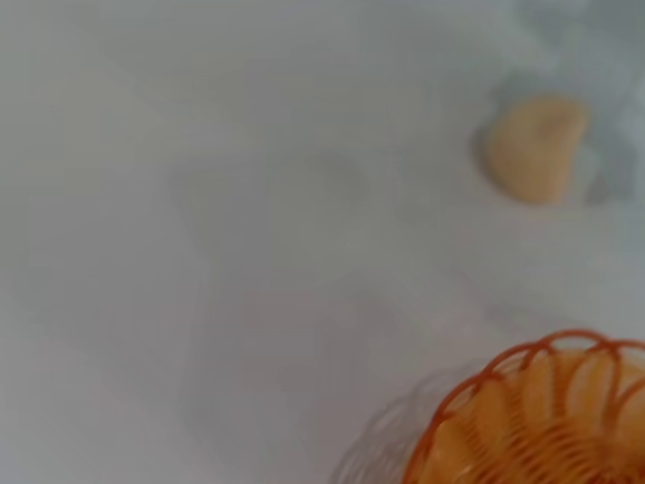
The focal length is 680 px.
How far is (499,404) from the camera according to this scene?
0.284 meters

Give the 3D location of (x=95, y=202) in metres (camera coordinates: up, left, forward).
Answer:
(0.019, 0.106, 0.318)

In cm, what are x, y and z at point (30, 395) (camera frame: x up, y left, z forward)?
(-6.0, 11.3, 26.2)

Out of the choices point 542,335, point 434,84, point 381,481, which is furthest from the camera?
point 434,84

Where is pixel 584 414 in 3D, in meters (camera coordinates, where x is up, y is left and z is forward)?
(-0.076, -0.115, 0.303)

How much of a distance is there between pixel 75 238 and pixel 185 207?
5.3 centimetres

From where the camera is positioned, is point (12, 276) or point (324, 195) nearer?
point (12, 276)

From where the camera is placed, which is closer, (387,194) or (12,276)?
(12,276)

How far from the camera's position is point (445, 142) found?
0.409 m

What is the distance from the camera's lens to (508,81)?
1.498 feet

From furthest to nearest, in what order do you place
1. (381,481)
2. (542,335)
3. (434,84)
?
(434,84) > (542,335) > (381,481)

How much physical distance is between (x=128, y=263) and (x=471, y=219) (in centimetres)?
18.7

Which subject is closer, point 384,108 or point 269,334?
point 269,334

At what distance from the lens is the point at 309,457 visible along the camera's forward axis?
0.280 m

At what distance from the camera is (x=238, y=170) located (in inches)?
13.89

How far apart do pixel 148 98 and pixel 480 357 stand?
0.217 meters

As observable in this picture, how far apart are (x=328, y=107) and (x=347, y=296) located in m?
0.126

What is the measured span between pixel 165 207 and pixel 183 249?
0.082 ft

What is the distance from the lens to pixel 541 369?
30.0 centimetres

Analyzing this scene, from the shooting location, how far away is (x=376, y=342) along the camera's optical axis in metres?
0.319

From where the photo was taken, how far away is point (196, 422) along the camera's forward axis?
0.274 metres

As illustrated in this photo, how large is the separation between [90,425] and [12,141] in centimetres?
14.7

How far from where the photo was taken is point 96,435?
0.855 feet
